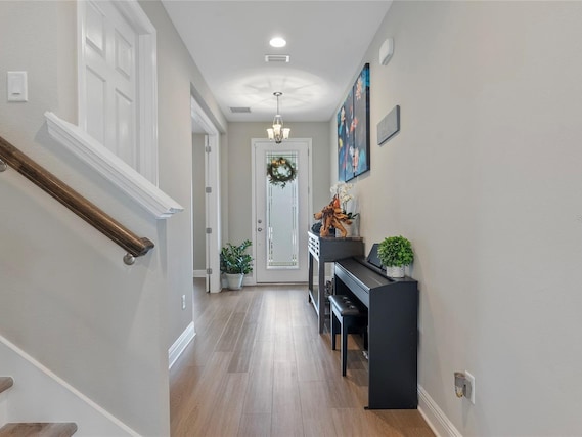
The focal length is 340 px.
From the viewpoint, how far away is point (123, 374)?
1340 mm

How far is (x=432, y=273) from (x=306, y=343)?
1.54 m

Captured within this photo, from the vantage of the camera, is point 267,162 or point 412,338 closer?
point 412,338

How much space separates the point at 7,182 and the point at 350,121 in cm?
316

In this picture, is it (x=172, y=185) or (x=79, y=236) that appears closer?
(x=79, y=236)

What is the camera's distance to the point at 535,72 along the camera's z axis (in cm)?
107

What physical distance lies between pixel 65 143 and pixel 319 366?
2146 mm

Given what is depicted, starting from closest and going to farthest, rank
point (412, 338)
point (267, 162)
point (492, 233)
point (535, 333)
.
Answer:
point (535, 333)
point (492, 233)
point (412, 338)
point (267, 162)

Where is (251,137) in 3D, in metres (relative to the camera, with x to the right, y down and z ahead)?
(-0.65, -1.32, 5.52)

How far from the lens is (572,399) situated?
959 millimetres

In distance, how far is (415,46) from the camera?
203 cm

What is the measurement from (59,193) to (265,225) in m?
4.30

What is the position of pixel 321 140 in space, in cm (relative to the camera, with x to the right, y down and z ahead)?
(50, -128, 558)

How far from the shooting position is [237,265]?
5.17 meters

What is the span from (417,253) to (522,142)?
98 cm

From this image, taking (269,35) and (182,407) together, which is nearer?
(182,407)

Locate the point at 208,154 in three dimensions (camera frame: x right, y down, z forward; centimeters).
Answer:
(-124, -97, 507)

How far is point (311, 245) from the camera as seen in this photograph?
14.3ft

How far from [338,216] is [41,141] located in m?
2.71

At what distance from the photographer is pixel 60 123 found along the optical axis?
1292 millimetres

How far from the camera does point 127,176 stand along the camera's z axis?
1274mm

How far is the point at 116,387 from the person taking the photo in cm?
134

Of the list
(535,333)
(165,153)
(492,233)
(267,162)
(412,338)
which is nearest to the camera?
(535,333)
